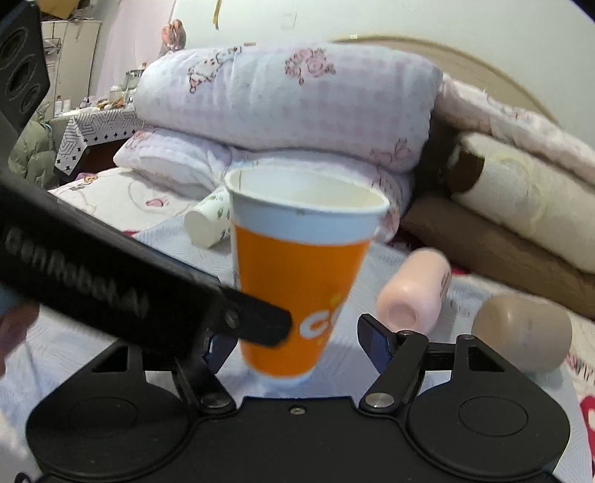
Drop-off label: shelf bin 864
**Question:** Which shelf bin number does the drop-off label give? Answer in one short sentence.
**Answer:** The label gives shelf bin 864.

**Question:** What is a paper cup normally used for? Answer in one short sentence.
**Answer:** It is normally used for holding a drink.

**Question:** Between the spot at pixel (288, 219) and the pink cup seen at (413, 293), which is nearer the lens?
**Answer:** The spot at pixel (288, 219).

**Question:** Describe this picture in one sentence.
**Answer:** A black gripper is in front of an orange and white paper cup standing on a pale cloth, with other cups lying on their sides and folded bedding stacked behind.

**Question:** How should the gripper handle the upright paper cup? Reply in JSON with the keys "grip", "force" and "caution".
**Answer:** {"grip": "close the jaws on opposite sides of the cup's body", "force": "light", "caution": "avoid squeezing hard, as the thin wall can crumple, and keep it upright in case there is liquid inside"}

